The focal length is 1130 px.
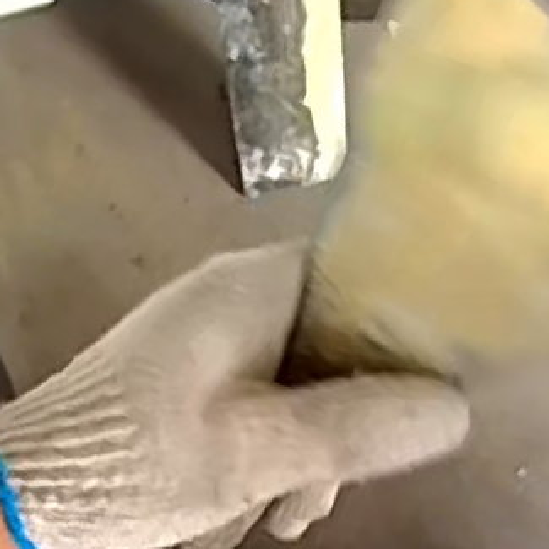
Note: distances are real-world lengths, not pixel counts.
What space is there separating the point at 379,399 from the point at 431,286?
0.109ft

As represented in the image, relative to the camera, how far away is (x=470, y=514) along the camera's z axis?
0.897 metres

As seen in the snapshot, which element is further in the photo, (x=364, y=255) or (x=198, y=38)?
(x=198, y=38)

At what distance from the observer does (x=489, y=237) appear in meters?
0.296

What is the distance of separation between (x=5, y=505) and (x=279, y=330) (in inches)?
3.49

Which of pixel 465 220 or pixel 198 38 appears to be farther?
pixel 198 38

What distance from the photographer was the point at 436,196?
29.9cm

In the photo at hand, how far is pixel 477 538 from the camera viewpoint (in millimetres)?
892

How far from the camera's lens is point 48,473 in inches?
11.76

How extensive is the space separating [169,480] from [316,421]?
0.042 m

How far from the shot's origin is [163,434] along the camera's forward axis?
0.977ft

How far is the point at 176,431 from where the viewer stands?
0.979ft

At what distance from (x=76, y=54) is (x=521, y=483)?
0.517m

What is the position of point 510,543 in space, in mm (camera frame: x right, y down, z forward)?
(181, 206, 876)

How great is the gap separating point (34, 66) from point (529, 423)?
50.8cm

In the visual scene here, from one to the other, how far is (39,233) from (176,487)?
654 millimetres

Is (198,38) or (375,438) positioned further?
(198,38)

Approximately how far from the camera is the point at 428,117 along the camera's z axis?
0.964 ft

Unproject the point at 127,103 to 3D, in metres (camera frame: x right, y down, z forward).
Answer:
(-0.128, -0.148, 0.982)

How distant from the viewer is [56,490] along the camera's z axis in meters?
0.298

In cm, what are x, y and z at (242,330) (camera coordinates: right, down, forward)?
(-0.9, 1.5, 30.9)
